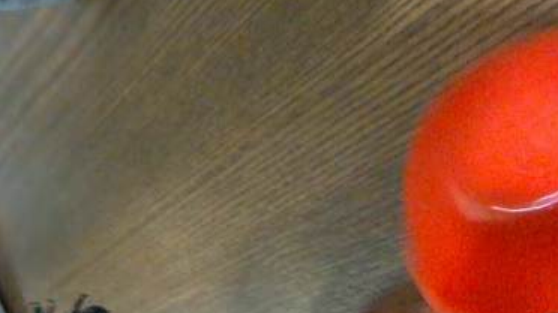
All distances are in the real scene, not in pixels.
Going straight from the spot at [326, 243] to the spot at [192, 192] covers 57 millimetres.
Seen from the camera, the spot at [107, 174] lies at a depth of 208 millimetres.
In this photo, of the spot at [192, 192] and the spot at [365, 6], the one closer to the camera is the spot at [365, 6].
